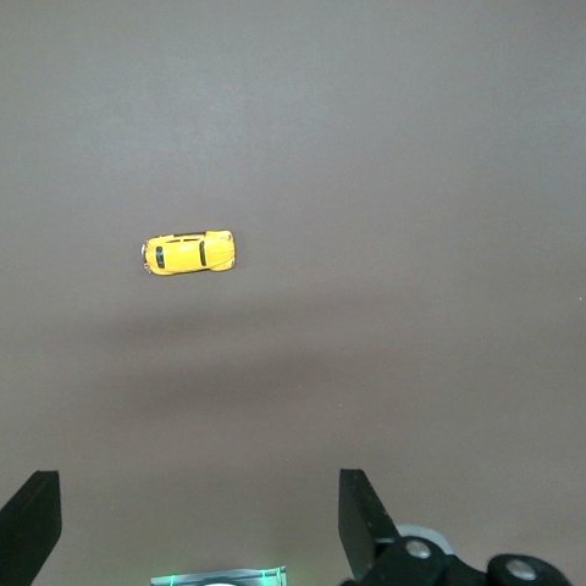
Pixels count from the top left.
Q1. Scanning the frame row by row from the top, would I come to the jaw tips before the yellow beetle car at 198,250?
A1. No.

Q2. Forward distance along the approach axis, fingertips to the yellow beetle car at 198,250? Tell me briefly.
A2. Approx. 397 millimeters.

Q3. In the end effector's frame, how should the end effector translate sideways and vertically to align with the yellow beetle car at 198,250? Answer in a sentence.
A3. It's 28 millimeters to the left and 83 millimeters up in the gripper's frame.

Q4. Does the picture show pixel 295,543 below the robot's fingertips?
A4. Yes.

